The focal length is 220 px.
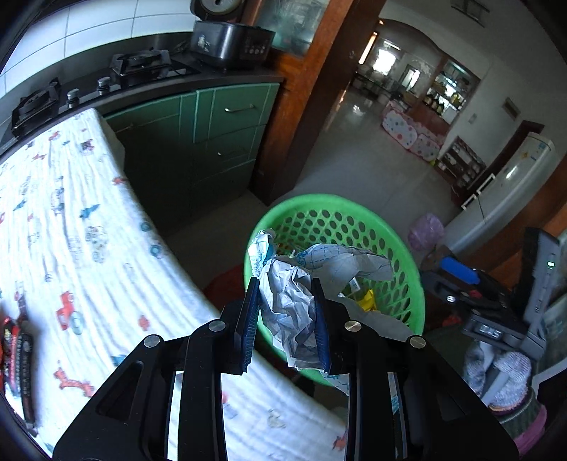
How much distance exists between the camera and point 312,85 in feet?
2.48

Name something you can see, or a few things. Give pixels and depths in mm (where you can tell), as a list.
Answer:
- green perforated basket (301,206): 312 mm
- stove (142,64)
- white printed cloth (71,231)
- crumpled white paper (292,301): 102 mm
- pink bag (425,231): 1483 mm

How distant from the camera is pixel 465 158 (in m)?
2.67

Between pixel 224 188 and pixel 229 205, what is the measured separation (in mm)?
169

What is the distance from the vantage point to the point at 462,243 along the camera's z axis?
1248mm

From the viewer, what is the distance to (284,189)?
136.3 centimetres

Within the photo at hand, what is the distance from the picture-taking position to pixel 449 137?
2.80m

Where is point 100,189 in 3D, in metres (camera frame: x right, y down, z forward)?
(-0.231, -0.049, 0.197)

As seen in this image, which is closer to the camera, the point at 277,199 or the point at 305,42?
the point at 305,42

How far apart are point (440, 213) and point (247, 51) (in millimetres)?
2603

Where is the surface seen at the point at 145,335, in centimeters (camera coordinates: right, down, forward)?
(-11.6, 8.8, 13.8)

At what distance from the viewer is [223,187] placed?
106.7 centimetres

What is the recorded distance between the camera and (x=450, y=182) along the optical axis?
119.34 inches

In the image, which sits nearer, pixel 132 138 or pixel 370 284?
pixel 370 284

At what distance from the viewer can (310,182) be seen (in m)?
1.62

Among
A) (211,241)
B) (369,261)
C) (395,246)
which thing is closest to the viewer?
(369,261)

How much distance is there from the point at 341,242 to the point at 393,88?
544.9cm

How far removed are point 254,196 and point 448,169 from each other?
3.62m
